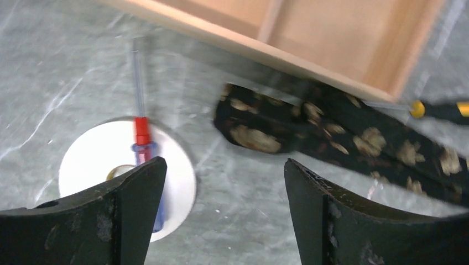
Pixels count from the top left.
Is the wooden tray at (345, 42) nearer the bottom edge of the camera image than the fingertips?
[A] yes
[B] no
B

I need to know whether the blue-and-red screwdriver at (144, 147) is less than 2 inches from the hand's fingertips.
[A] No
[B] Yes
A

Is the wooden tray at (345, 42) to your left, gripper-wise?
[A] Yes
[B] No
B

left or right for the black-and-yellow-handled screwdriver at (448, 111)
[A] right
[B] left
A

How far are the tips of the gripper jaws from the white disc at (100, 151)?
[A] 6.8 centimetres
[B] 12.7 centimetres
B

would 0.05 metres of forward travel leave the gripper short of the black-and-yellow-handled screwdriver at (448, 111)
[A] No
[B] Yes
B

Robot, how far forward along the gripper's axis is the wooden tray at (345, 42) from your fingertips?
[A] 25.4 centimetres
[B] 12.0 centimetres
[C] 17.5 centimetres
B

